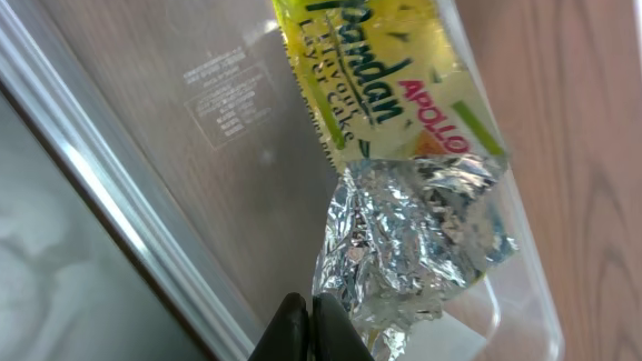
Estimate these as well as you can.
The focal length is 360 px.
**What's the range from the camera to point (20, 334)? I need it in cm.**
17.0 cm

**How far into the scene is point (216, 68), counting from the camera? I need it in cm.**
19.3 cm

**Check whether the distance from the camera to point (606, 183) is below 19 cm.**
Nope

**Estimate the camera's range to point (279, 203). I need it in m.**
0.217 m

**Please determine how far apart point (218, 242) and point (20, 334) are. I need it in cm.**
10.3 cm

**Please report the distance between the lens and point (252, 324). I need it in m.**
0.220 m

